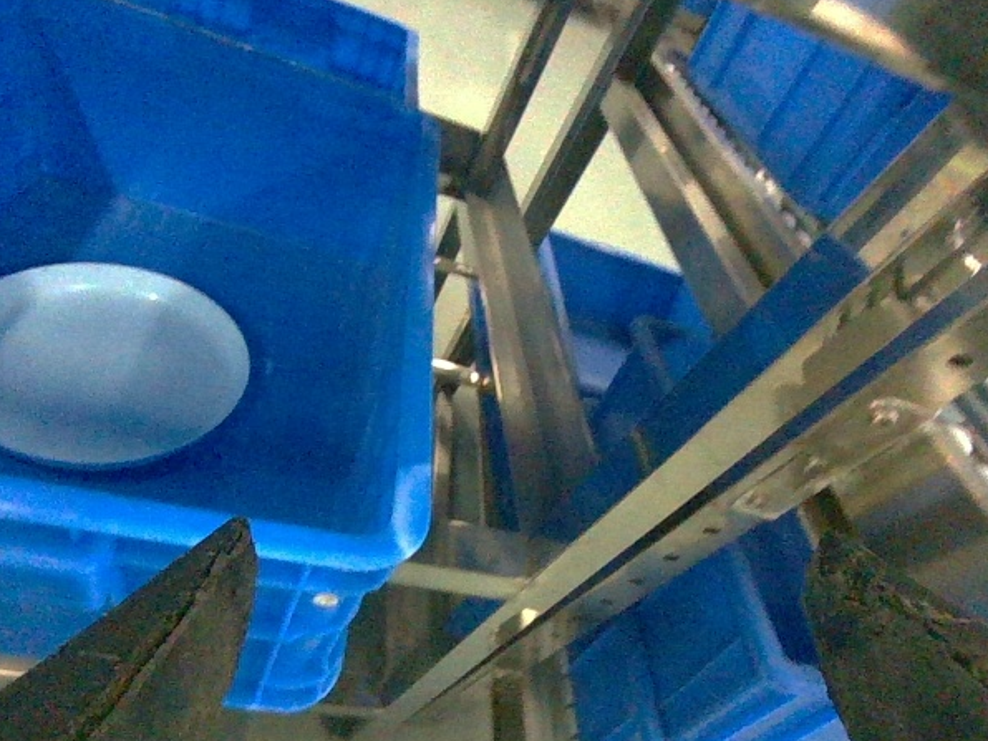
Is the gripper more to the left than the angled perforated steel rail is?
a) No b) Yes
b)

Find the distance between the angled perforated steel rail and the camera.
a) 14 in b) 7 in c) 27 in d) 53 in
a)

